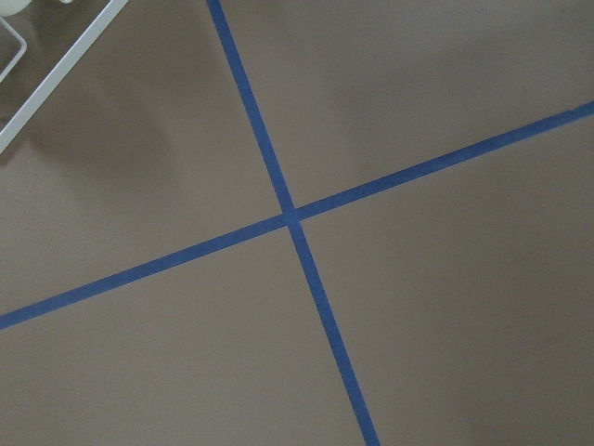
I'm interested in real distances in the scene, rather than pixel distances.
The vector from the spot at pixel (392, 124) to the spot at pixel (40, 242) has a length of 28.4 cm.
The depth of the spot at pixel (455, 343) is 32.3 cm.
The spot at pixel (75, 371) is at a depth of 32.3 cm.
The depth at the spot at pixel (60, 268) is 32.8 cm.
The z-distance from the camera to the spot at pixel (392, 124) is 33.4 cm.
